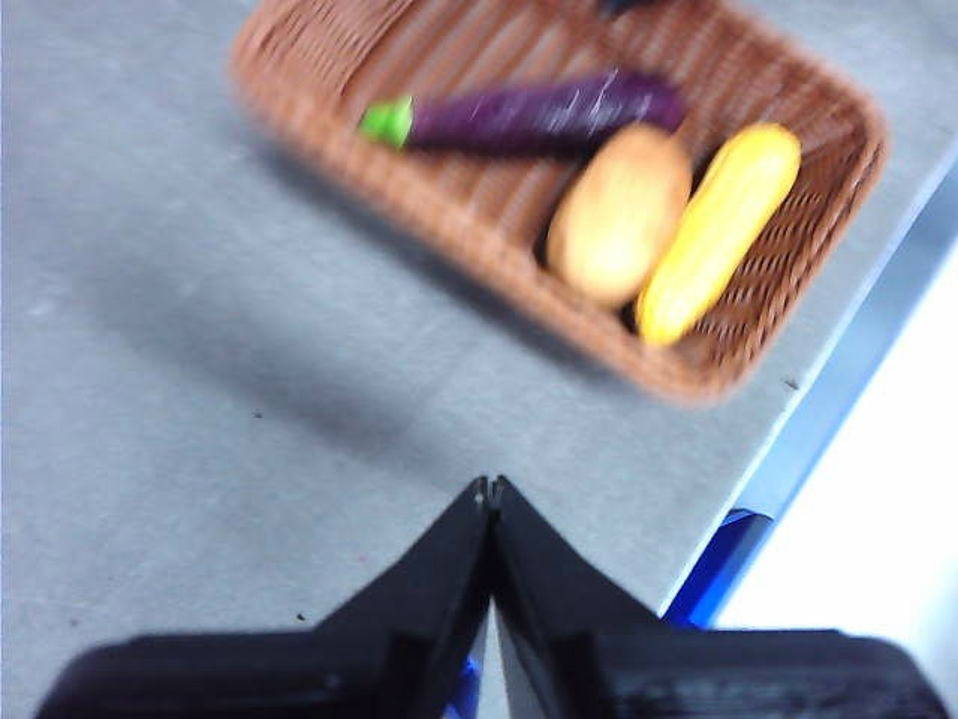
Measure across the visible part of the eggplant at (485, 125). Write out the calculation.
Real size ≈ 18.8 cm
Endpoints: (376, 139), (682, 100)
Size in pixels = √((682 − 376)² + (139 − 100)²) = 308 px
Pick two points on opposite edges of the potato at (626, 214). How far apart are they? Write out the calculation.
Real size ≈ 6.2 cm
Endpoints: (575, 182), (670, 242)
Size in pixels = √((670 − 575)² + (242 − 182)²) = 112 px
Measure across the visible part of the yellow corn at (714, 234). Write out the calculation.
Real size ≈ 3.9 cm
Endpoints: (684, 214), (744, 254)
Size in pixels = √((744 − 684)² + (254 − 214)²) = 72 px
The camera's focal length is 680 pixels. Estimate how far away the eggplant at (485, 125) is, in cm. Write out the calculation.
Depth = focal length × real size / size in pixels = 680 × 18.8 / 308 = 41.5 cm
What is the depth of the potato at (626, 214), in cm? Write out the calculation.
Depth = focal length × real size / size in pixels = 680 × 6.2 / 112 = 37.6 cm
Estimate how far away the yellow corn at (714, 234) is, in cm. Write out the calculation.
Depth = focal length × real size / size in pixels = 680 × 3.9 / 72 = 36.8 cm
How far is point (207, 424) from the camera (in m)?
0.42
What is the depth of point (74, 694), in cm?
5.1
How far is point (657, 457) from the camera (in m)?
0.40
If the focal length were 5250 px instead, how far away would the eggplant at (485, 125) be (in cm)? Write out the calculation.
Depth = focal length × real size / size in pixels = 5250 × 18.8 / 308 = 320.5 cm
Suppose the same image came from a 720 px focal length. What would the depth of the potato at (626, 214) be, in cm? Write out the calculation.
Depth = focal length × real size / size in pixels = 720 × 6.2 / 112 = 39.9 cm
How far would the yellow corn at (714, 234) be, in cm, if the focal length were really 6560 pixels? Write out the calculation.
Depth = focal length × real size / size in pixels = 6560 × 3.9 / 72 = 355.3 cm
